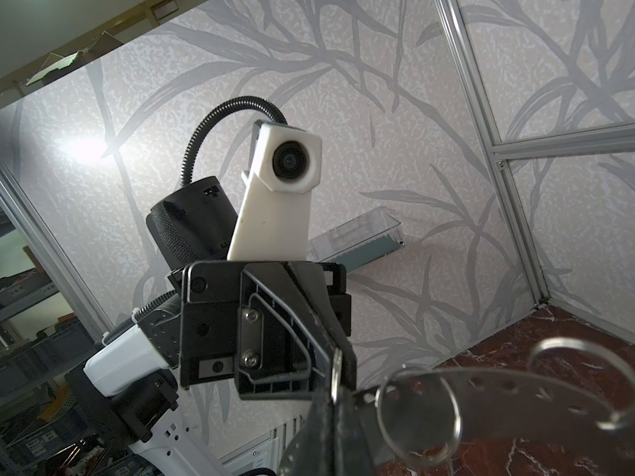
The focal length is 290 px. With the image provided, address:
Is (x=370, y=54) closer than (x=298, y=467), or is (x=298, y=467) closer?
(x=298, y=467)

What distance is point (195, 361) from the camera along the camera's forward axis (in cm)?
16.0

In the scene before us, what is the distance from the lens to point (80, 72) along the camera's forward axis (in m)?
0.625

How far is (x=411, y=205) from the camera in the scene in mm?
727

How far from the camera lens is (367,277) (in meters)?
0.755

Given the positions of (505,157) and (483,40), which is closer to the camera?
(483,40)

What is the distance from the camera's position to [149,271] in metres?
0.713

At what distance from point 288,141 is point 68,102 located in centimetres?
73.3

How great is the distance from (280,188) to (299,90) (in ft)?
1.891

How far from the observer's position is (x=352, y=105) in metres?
0.673

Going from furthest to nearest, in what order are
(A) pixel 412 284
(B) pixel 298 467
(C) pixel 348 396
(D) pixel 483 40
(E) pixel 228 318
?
(A) pixel 412 284 > (D) pixel 483 40 > (E) pixel 228 318 > (C) pixel 348 396 > (B) pixel 298 467

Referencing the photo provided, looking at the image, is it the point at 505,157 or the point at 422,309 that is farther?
the point at 422,309

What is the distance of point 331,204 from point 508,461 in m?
0.565

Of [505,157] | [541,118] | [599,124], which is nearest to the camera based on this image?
[599,124]

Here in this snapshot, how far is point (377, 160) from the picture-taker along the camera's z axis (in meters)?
0.701

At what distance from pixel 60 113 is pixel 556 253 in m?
1.149

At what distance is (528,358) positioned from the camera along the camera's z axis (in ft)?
1.998

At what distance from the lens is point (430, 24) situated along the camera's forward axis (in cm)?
65.0

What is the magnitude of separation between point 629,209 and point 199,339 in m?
0.677

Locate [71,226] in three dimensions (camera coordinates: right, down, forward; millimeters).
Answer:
(-557, -26, 683)

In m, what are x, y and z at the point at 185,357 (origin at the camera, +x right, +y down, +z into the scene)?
(-0.070, 0.060, 0.159)

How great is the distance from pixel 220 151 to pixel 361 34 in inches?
15.90

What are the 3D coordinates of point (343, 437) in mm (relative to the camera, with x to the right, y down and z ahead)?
(6, 44, 69)
